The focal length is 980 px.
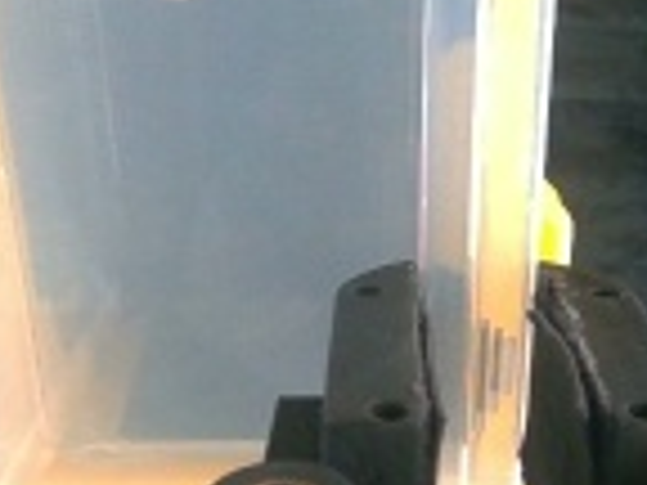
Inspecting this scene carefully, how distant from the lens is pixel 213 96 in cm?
17.2

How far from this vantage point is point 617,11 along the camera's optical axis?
6.113 ft

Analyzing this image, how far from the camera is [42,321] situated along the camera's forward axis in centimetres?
18.9

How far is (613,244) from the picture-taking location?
1999 millimetres

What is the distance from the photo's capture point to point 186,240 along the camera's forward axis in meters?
0.181

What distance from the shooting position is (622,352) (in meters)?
0.089

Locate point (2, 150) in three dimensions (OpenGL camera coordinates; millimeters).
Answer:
(-56, 16, -178)

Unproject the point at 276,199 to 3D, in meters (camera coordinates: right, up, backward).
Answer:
(-0.008, 0.007, -0.179)

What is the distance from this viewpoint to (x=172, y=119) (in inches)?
6.85

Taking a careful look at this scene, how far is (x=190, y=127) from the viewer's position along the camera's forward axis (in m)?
0.174

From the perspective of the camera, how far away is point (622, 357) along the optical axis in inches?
3.48
